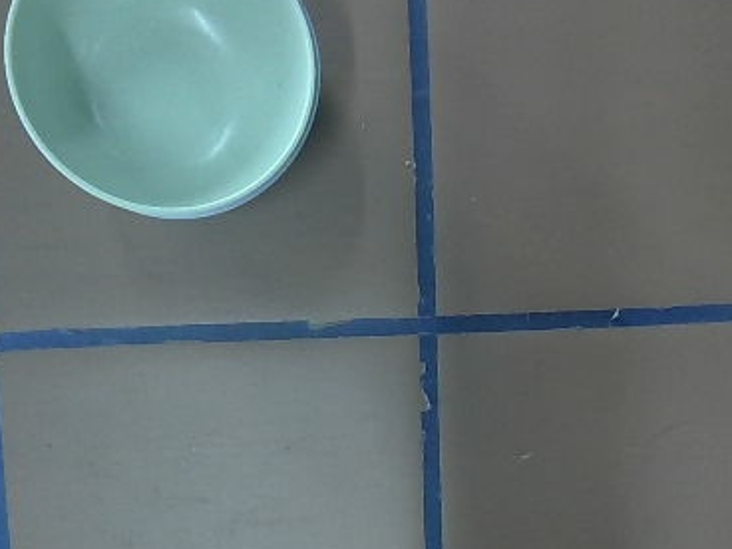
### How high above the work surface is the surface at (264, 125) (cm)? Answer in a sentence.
Its height is 1.9 cm.

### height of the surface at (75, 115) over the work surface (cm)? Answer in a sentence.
It's 3.5 cm up.

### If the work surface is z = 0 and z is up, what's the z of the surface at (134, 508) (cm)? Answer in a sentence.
It's 0.0 cm up.

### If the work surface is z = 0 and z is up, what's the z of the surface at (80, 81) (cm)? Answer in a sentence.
It's 3.0 cm up.

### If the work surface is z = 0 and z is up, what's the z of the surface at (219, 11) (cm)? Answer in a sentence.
Its height is 2.1 cm.

